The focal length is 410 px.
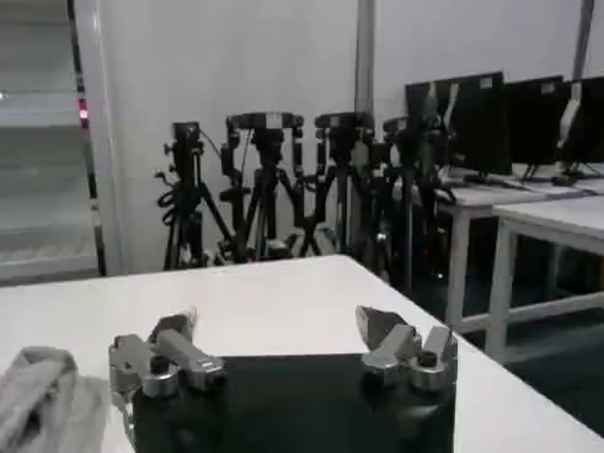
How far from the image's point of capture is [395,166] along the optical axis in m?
1.531

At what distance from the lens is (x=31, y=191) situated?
1.254m

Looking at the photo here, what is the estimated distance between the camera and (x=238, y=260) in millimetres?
1269

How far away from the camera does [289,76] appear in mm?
1738

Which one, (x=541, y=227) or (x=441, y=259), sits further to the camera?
(x=441, y=259)

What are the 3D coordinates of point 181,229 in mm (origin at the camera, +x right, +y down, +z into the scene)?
(-343, 9, 1135)

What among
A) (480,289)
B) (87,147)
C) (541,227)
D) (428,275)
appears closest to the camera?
(87,147)

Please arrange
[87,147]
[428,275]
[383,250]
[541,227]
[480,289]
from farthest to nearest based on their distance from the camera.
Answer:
1. [480,289]
2. [428,275]
3. [383,250]
4. [541,227]
5. [87,147]

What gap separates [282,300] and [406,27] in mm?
1696

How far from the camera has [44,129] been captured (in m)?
1.241

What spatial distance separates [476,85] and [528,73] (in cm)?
84.3

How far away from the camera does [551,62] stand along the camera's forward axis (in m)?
2.121

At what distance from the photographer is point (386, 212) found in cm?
143.1

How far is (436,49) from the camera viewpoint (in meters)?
1.931

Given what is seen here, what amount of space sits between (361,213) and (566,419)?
108.9cm

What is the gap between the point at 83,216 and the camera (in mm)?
1320

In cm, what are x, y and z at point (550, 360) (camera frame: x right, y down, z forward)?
(91.7, 49.5, 156.1)

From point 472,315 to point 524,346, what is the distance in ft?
0.729

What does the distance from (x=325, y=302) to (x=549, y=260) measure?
1.741 m

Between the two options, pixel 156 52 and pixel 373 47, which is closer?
pixel 156 52

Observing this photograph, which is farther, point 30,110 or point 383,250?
point 383,250

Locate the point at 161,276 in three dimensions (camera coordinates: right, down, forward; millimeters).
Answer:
(-240, 85, 677)

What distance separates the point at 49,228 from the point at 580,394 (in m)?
1.803
